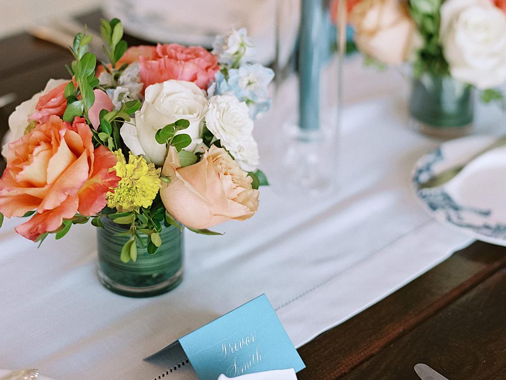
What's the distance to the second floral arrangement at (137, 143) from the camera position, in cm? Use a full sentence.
The camera sees the second floral arrangement at (137, 143) at a depth of 98.9 cm.
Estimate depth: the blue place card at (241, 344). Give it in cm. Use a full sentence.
The camera sees the blue place card at (241, 344) at a depth of 98.7 cm.
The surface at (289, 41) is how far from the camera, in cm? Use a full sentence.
The surface at (289, 41) lies at roughly 120.4 cm from the camera.
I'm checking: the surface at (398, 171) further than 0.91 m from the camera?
yes
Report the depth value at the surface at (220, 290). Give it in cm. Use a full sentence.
Seen from the camera, the surface at (220, 290) lies at a depth of 109.7 cm.
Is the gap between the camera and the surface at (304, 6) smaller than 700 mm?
no
